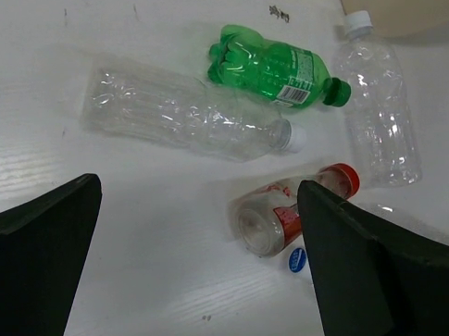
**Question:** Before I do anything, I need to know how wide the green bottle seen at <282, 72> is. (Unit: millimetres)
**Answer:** 55 millimetres

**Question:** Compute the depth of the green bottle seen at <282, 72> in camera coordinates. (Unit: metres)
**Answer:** 0.343 metres

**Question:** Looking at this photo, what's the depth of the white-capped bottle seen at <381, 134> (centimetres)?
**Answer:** 46.9 centimetres

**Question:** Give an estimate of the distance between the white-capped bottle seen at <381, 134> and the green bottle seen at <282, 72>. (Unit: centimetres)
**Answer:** 20.6 centimetres

